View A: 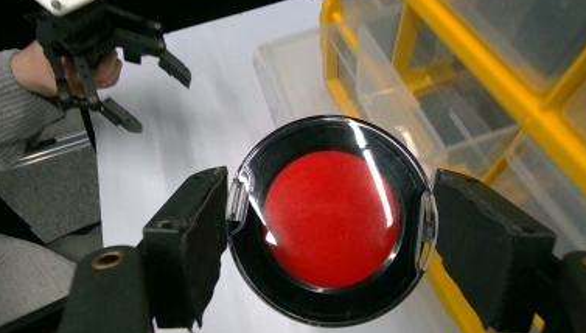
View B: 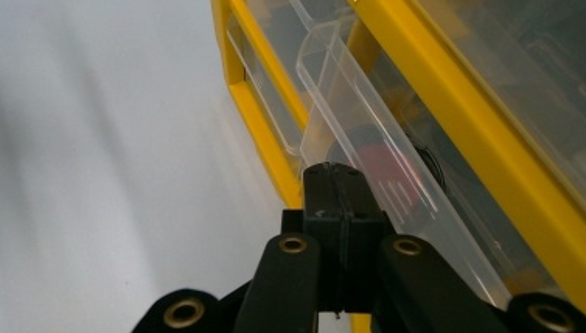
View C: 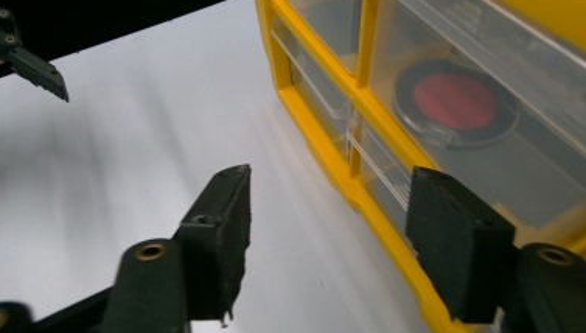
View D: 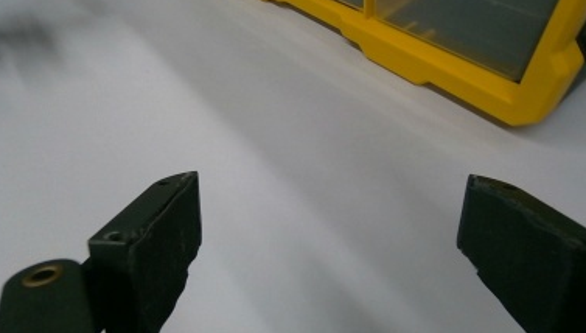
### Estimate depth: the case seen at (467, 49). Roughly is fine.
8 inches

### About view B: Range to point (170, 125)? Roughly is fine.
12 inches

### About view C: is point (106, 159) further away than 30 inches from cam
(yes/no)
No

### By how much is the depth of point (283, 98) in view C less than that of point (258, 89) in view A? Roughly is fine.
6 inches

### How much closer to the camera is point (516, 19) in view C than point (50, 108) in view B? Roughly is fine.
9 inches

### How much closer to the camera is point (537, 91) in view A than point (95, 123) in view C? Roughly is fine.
8 inches

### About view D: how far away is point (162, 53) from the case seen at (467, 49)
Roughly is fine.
10 inches

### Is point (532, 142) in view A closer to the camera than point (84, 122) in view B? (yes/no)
Yes

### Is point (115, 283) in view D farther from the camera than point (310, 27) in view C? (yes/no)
No

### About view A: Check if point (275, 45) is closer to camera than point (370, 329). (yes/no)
Yes

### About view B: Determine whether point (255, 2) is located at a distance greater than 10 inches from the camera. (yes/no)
No

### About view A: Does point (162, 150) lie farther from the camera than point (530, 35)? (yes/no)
Yes

